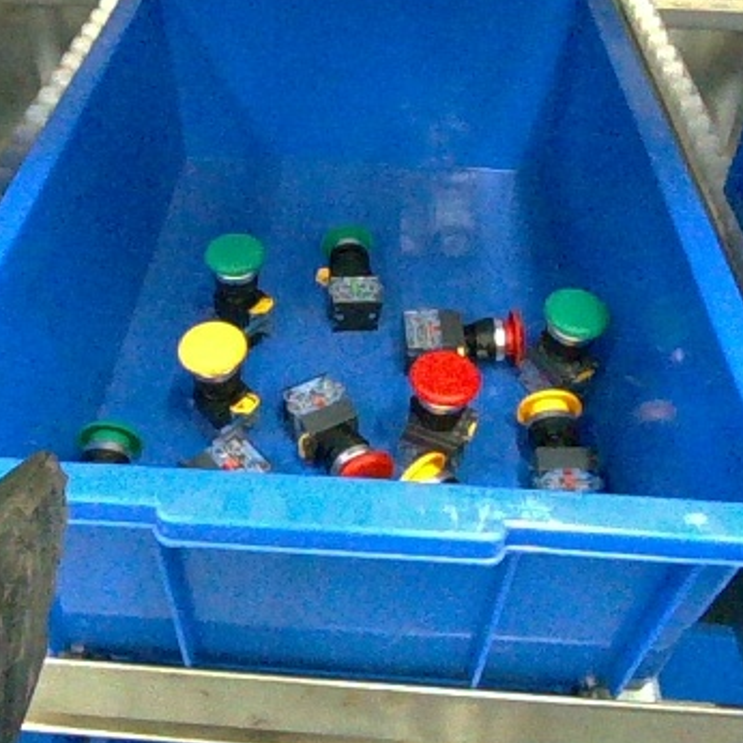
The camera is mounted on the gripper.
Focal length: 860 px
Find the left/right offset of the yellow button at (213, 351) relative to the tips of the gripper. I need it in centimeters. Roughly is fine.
Approximately 8 cm left.
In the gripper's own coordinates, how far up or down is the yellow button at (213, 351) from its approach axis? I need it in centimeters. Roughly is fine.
It's 22 cm down in the gripper's frame.
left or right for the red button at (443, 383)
Confirmed: right.
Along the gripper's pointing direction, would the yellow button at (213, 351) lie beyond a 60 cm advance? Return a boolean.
false
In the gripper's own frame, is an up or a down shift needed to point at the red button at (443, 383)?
You'd move down.
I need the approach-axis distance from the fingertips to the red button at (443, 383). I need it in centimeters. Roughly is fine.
32 cm forward.
